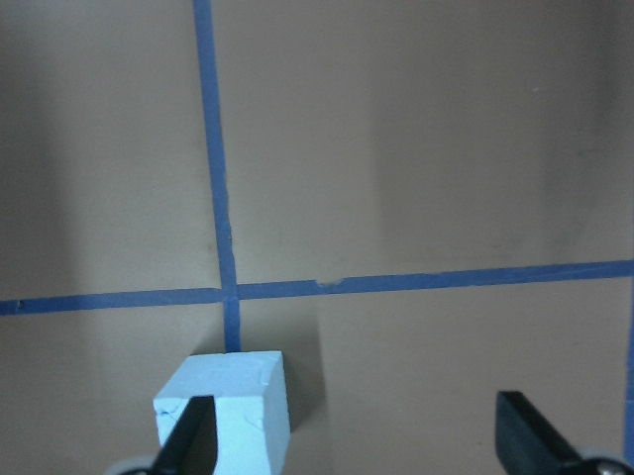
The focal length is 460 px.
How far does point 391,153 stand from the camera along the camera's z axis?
262mm

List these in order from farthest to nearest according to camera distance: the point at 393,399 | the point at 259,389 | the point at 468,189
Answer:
the point at 393,399, the point at 468,189, the point at 259,389

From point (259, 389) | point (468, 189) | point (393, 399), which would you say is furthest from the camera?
point (393, 399)

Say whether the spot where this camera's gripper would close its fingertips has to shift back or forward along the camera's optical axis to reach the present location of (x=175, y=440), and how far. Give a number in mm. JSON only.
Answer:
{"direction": "back", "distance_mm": 43}

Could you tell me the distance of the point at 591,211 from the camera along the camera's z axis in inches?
10.24

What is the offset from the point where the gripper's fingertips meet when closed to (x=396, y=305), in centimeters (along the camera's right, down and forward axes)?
(3.5, -1.7, 11.7)

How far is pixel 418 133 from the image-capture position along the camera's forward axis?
260 mm

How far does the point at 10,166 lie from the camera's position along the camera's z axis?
0.279m

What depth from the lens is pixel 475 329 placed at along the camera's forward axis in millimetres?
276

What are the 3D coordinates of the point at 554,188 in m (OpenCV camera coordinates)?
(0.133, -0.028, 0.259)

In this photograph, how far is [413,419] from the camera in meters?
0.289

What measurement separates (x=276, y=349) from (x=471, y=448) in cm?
13.7

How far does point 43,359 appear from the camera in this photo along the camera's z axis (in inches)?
11.80

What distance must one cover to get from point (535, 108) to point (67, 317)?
30.7 cm

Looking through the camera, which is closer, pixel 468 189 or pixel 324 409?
pixel 468 189

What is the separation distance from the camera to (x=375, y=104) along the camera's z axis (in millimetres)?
258

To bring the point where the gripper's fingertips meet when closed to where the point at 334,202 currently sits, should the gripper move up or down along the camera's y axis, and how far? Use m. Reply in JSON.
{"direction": "up", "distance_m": 0.078}

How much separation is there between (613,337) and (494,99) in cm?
15.8

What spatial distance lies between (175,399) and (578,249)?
0.236 meters

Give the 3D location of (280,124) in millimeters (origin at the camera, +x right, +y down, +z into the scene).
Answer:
(-22, -65, 264)

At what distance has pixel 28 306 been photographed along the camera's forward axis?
11.57 inches

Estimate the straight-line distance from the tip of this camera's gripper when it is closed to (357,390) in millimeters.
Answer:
134

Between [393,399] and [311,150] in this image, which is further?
[393,399]

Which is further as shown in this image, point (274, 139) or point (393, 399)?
point (393, 399)

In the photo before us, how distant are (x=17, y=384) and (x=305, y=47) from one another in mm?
284

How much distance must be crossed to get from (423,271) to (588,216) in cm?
9.8

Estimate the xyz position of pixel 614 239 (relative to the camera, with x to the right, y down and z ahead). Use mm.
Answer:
(169, 1, 262)
